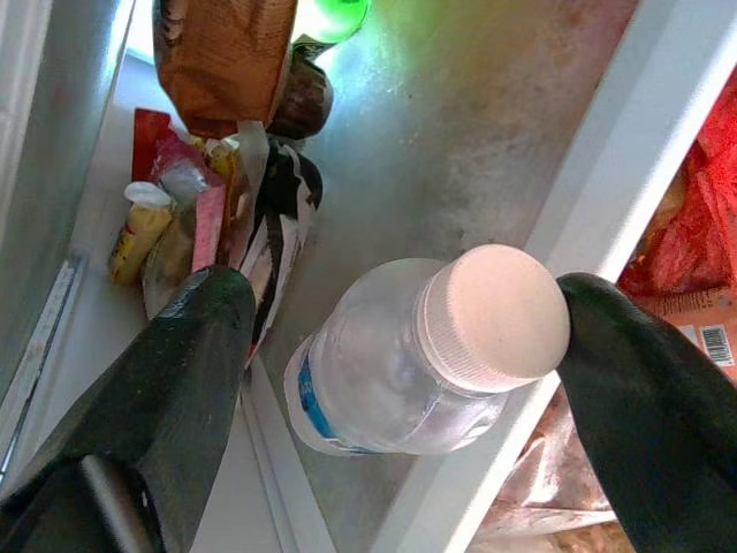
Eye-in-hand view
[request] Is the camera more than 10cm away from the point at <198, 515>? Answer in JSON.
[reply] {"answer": false}
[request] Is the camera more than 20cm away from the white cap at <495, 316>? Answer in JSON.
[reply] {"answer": false}
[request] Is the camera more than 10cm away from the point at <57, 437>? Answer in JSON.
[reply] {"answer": false}
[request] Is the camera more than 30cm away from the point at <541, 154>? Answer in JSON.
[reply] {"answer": false}
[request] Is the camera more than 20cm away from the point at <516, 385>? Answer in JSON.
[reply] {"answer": false}
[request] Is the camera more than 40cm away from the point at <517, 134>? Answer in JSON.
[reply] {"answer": false}
